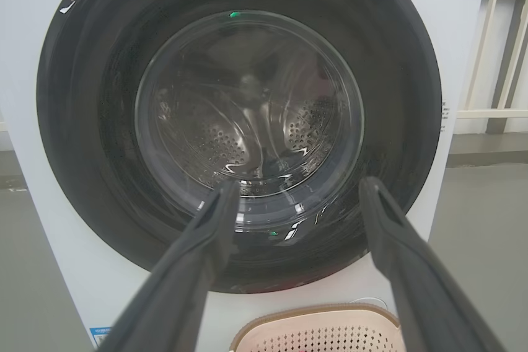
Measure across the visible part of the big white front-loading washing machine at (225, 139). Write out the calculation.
True size ≈ 58.1 cm
Edges: (12, 139), (450, 139)
Apparent size = 450 - 12 = 438 px
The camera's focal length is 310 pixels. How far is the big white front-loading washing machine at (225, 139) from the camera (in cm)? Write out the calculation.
Distance = focal length × true size / apparent size = 310 × 58.1 / 438 = 41.1 cm
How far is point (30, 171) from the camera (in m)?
0.37
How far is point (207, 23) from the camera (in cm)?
34.4
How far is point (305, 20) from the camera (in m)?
0.35
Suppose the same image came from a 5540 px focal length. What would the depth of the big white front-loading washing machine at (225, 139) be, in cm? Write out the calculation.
Distance = focal length × true size / apparent size = 5540 × 58.1 / 438 = 734.9 cm
